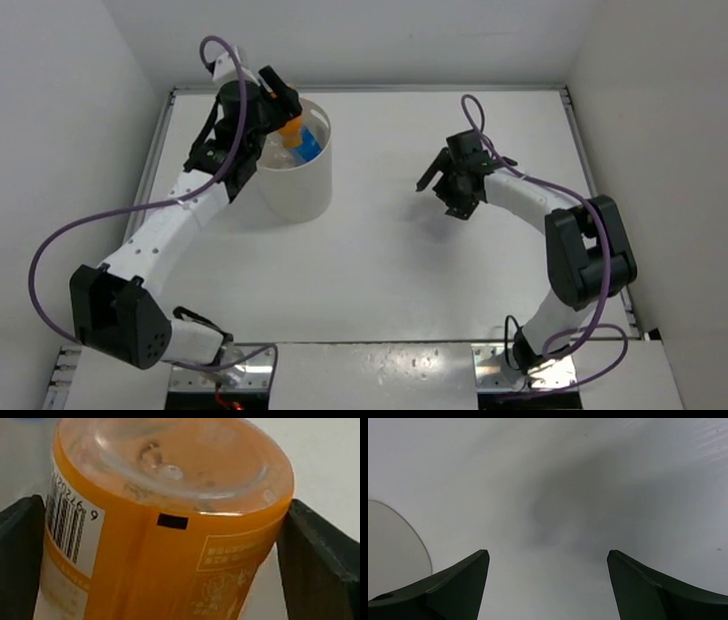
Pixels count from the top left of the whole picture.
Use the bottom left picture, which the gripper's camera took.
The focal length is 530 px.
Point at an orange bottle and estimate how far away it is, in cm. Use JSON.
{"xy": [152, 553], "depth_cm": 11.3}
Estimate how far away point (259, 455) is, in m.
0.139
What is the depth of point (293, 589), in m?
0.127
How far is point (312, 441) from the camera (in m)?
0.614
